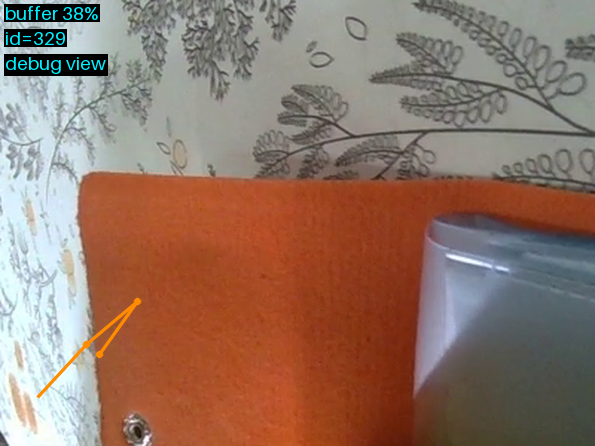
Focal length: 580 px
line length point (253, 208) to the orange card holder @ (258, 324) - 20 millimetres.
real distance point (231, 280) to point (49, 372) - 261 millimetres.
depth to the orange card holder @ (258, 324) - 98 millimetres.
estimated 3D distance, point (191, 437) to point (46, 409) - 267 millimetres.
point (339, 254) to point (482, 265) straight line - 23 millimetres.
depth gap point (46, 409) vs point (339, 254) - 257 millimetres.
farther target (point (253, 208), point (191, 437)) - Point (191, 437).
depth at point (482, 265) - 71 millimetres.
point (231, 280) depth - 100 millimetres.
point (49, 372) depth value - 320 millimetres.
